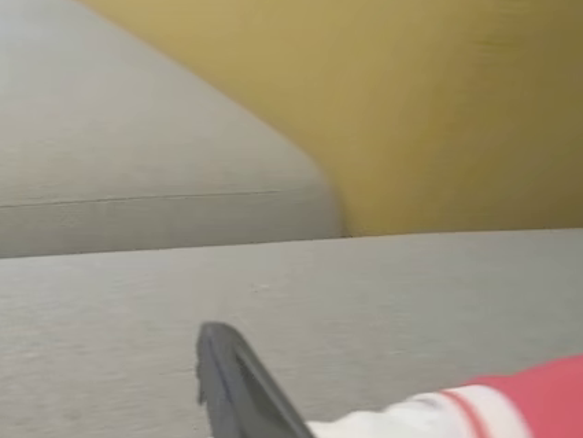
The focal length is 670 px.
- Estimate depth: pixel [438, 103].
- about 69.7 centimeters
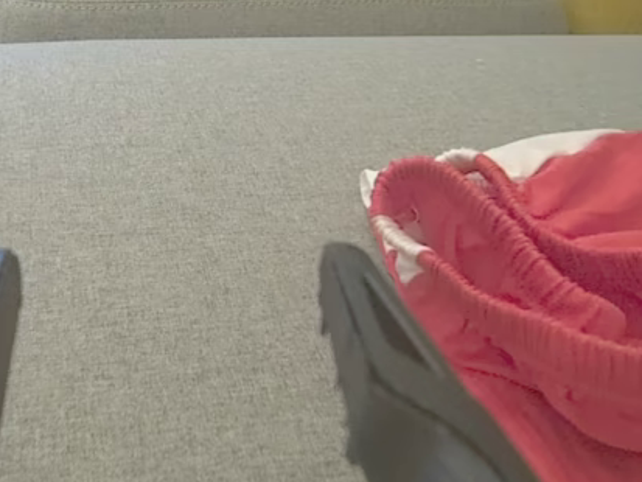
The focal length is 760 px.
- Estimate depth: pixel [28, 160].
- about 30.6 centimeters
